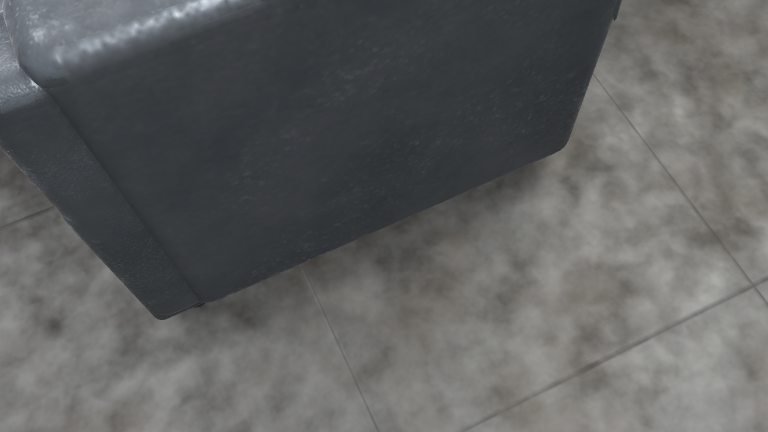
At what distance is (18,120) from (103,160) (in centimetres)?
9.6

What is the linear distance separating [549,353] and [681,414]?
0.20 m

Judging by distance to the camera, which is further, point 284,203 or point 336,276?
point 336,276

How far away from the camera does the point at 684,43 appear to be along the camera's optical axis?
130.8cm

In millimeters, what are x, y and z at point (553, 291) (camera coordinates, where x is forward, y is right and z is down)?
(1103, 255, 114)

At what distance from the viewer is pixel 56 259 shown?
1.15m

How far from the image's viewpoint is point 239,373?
105.9 centimetres

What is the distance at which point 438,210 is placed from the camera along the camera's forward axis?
3.838 ft

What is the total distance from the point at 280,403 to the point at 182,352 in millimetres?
167

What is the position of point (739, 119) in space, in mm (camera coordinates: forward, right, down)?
(1232, 599, -163)

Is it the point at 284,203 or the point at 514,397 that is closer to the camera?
the point at 284,203

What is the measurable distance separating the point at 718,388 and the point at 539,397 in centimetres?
25.2

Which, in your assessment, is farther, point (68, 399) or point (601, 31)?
point (68, 399)

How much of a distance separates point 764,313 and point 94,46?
0.98m

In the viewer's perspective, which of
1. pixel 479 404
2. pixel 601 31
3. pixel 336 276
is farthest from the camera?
pixel 336 276

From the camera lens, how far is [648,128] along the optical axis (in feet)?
4.03

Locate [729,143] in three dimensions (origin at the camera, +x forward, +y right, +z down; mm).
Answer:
(1212, 572, -120)

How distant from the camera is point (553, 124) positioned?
103.6 centimetres

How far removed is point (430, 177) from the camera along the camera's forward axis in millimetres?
1003

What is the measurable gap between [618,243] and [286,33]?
2.287 feet

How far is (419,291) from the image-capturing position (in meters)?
1.11

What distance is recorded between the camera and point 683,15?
1.34 m

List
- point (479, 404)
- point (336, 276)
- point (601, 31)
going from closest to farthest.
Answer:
point (601, 31)
point (479, 404)
point (336, 276)
